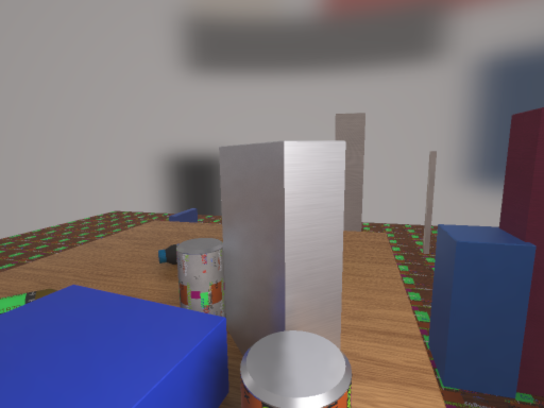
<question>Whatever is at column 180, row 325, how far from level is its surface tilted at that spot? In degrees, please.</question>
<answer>0°</answer>
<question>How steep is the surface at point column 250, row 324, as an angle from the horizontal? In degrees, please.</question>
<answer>90°</answer>
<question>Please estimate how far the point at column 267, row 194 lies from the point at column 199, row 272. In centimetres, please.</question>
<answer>19 centimeters</answer>
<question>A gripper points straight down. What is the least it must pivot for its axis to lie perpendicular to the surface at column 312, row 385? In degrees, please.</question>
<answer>0°</answer>
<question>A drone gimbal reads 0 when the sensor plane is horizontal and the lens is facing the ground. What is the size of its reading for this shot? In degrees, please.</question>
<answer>80°</answer>
